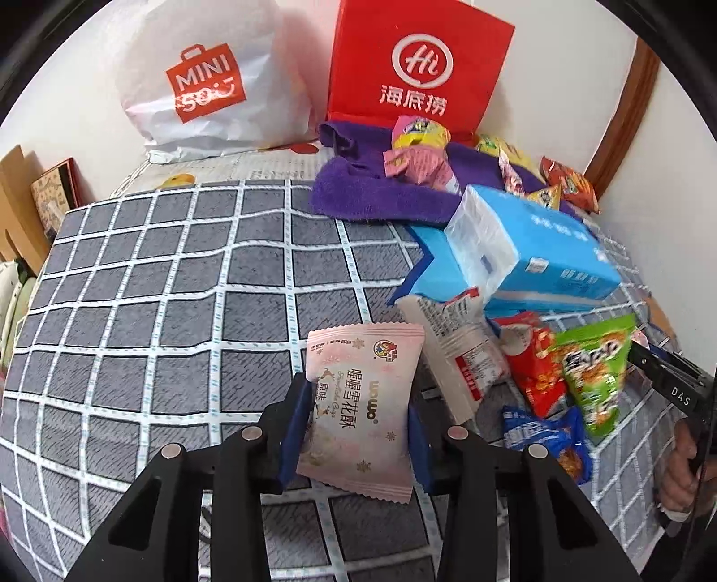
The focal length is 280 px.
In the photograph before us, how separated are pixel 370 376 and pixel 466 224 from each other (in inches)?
5.94

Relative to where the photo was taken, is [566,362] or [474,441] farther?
[566,362]

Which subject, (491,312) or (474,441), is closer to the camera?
(474,441)

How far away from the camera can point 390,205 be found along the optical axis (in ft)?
0.655

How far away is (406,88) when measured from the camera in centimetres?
27.6

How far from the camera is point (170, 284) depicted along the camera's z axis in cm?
15.1

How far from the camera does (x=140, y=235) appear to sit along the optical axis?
0.556 ft

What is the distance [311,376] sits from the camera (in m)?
0.108

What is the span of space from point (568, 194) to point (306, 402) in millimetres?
640

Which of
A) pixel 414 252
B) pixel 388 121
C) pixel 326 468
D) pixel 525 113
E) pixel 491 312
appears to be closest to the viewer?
pixel 326 468

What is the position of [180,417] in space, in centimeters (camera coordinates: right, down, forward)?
(-8.2, 5.1, 10.5)

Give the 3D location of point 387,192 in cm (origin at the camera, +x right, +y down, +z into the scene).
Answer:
(2.6, -8.9, 19.3)

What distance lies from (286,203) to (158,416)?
0.593 feet

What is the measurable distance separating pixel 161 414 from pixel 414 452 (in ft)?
0.380

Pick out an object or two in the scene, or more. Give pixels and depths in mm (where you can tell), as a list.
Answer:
- white packet (457, 358): 121 mm
- grey checked bedcover (179, 314): 139 mm
- white shopping bag (206, 85)
- red paper bag (417, 72)
- blue packet (545, 441)
- red packet (536, 363): 132 mm

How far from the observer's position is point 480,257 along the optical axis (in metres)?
0.176

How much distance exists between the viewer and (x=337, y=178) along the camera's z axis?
0.628ft

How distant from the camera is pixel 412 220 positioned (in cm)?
22.6
